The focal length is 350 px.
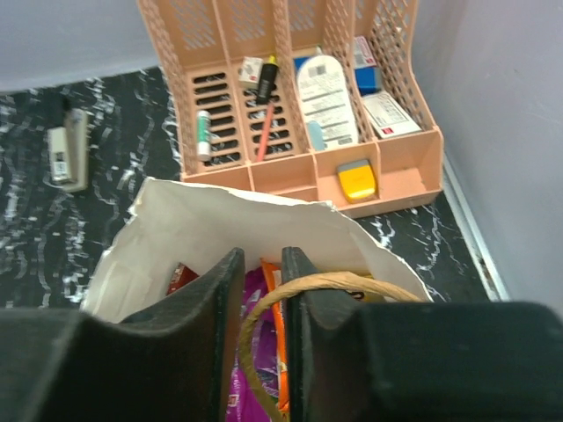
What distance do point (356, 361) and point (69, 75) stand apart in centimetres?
72.9

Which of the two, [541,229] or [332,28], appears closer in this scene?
[541,229]

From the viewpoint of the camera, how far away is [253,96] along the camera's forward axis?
56.4 cm

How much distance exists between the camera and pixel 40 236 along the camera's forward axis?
1.608ft

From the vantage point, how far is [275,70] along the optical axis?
1.871 feet

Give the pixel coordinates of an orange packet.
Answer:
(281, 338)

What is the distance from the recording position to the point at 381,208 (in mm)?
465

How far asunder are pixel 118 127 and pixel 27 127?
0.509ft

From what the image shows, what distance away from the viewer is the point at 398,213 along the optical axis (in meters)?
0.482

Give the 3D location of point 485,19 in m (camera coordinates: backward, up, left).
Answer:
(-0.420, 0.239, -0.249)

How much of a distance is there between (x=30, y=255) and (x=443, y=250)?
22.40 inches

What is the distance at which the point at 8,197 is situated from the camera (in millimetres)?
516

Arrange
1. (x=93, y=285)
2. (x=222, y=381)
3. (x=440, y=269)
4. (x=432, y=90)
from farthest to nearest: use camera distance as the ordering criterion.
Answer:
1. (x=432, y=90)
2. (x=440, y=269)
3. (x=93, y=285)
4. (x=222, y=381)

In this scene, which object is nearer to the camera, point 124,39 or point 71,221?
point 71,221

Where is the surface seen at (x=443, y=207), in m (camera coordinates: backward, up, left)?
(-0.482, 0.009, -0.226)

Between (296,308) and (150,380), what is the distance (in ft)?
0.154

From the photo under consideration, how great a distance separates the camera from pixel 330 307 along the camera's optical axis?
0.080m

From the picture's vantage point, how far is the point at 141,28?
1.848 feet
